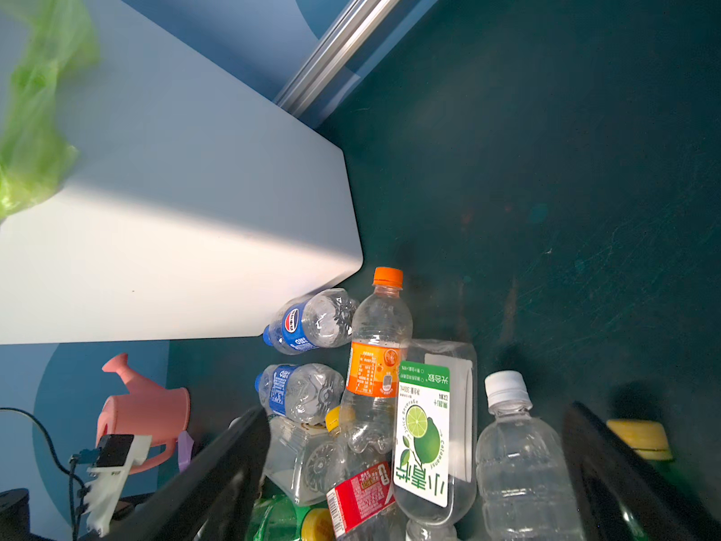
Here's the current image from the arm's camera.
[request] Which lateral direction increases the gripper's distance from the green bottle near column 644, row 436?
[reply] left
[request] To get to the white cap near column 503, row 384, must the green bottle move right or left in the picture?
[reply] left
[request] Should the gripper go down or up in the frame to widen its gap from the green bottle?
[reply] up
